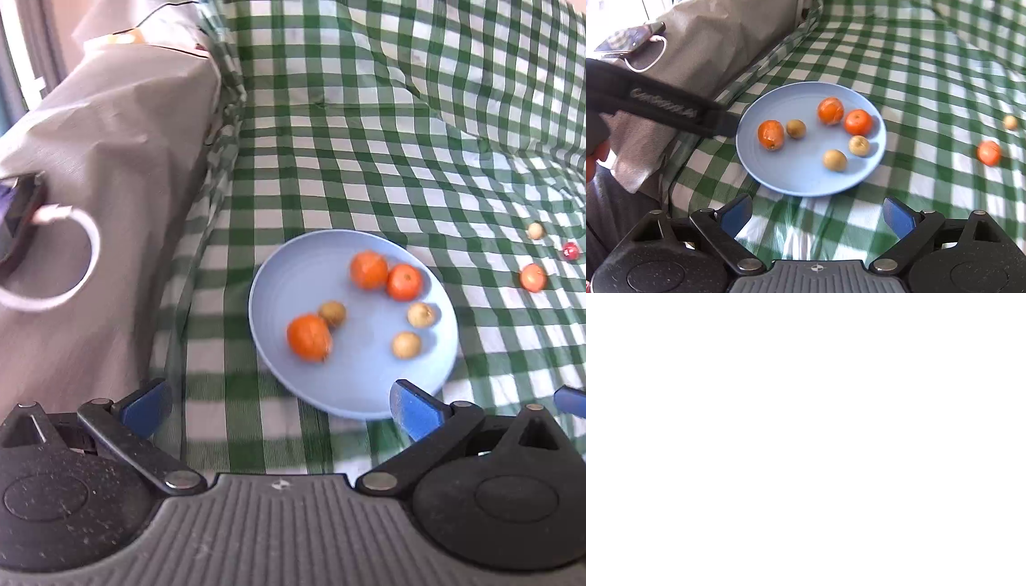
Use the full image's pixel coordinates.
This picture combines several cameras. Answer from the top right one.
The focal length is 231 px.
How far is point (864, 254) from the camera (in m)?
0.217
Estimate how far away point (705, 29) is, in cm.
29.8
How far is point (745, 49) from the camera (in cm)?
37.9
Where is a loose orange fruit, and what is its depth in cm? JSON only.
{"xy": [989, 152], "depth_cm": 26.3}
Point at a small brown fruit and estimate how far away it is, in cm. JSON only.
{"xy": [796, 128], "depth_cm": 30.0}
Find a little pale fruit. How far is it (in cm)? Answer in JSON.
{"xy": [1009, 122], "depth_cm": 30.4}
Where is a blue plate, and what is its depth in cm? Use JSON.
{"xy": [771, 173], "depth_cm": 27.3}
